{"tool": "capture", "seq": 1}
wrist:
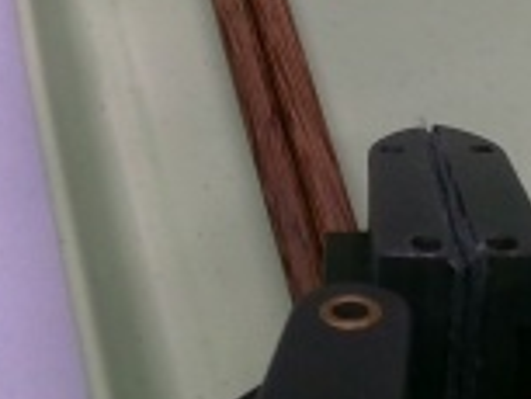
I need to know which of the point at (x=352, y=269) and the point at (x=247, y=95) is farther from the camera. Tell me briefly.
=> The point at (x=247, y=95), it's more distant.
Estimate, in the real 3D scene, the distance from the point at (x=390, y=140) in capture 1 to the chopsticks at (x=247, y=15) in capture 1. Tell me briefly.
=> approx 4.6 cm
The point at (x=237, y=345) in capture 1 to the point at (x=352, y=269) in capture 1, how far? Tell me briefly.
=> I get 3.7 cm.
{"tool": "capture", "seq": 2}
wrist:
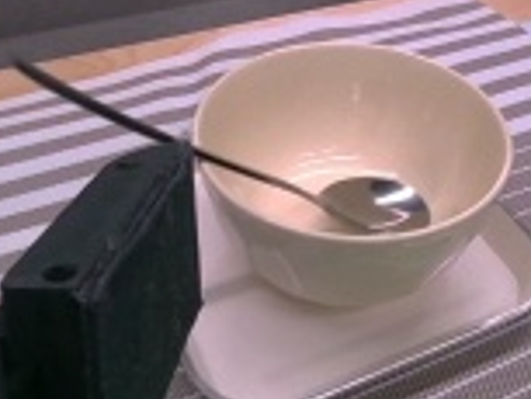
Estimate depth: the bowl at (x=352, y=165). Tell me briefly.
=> Its depth is about 33.9 cm.
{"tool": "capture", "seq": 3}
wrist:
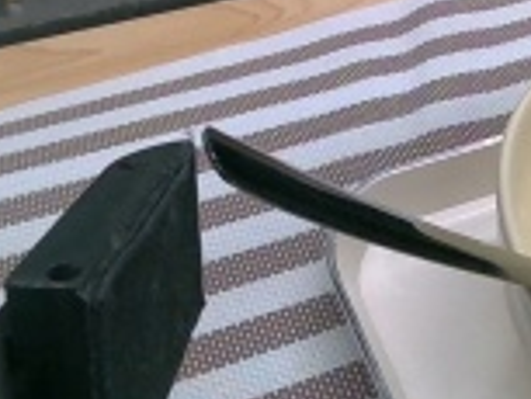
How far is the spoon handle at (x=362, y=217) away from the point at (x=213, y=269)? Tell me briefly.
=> Roughly 13.6 cm.
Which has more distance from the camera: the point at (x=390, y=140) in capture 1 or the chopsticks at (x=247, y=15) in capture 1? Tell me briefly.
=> The chopsticks at (x=247, y=15) in capture 1 is more distant.
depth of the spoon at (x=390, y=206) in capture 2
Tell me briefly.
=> Somewhere near 32.4 cm.
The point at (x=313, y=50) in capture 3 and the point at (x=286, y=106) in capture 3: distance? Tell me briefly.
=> Around 3.5 cm, point to point.
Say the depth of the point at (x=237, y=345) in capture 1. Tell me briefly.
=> That's 11.5 cm.
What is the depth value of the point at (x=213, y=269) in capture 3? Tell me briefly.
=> That's 22.5 cm.
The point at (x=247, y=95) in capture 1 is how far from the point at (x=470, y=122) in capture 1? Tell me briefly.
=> Straight line: 3.8 cm.
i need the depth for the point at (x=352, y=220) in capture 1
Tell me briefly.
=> The depth is 11.8 cm.
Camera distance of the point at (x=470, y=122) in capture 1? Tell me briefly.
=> The camera is 12.2 cm from the point at (x=470, y=122) in capture 1.
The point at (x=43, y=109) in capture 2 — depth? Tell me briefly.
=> That's 41.0 cm.
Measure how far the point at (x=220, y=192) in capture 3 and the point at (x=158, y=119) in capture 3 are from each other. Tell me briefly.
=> Around 4.2 cm, point to point.
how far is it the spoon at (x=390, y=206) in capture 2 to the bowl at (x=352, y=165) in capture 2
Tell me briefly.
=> Around 2.9 cm, point to point.
